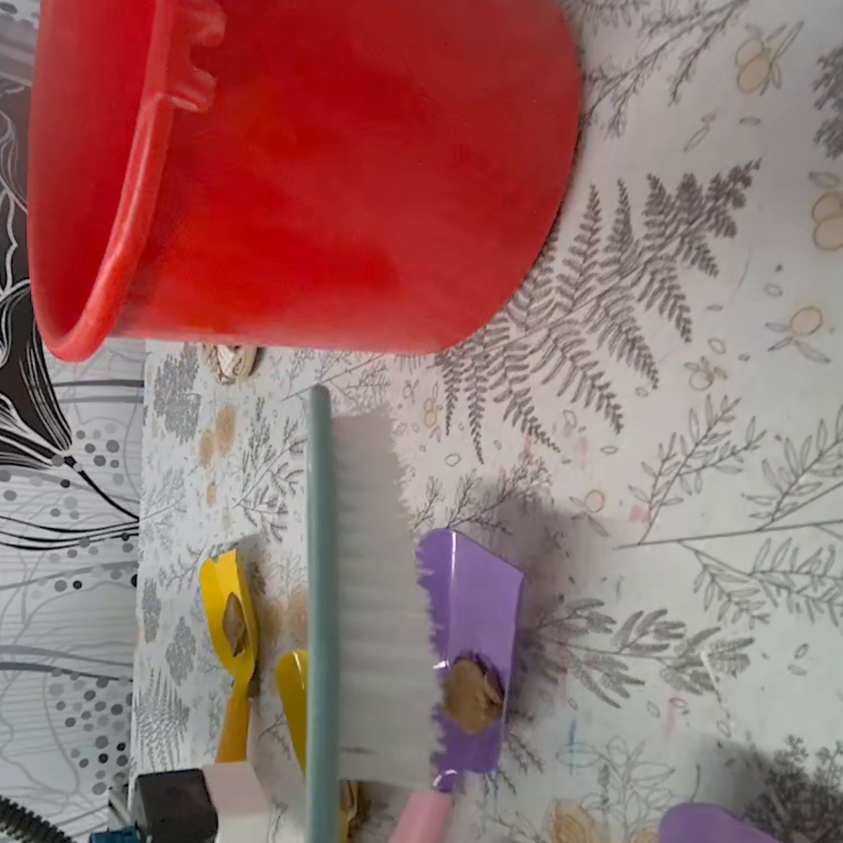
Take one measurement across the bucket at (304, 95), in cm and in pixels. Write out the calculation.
Real span ≈ 24.8 cm
Opposite edges: (31, 115), (578, 115)
Span in pixels = 578 − 31 = 547 px
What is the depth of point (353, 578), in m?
0.122
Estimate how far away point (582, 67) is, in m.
0.290
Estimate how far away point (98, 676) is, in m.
0.816
